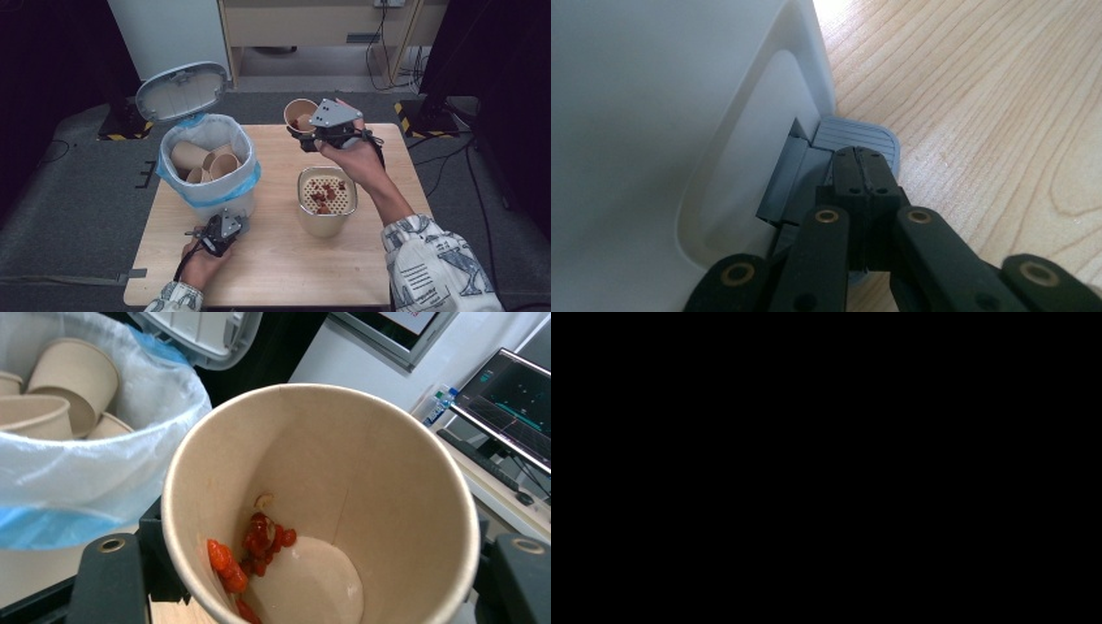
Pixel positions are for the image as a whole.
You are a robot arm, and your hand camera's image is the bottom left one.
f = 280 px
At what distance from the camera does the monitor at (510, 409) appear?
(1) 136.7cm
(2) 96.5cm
(1)
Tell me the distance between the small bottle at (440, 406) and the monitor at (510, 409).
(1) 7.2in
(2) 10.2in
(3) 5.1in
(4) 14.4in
(4)
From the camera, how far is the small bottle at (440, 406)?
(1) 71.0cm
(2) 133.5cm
(2)
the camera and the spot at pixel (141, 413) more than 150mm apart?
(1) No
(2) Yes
(2)
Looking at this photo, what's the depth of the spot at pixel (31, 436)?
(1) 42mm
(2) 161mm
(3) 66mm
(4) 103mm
(2)
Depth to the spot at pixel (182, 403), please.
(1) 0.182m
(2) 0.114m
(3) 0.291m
(3)
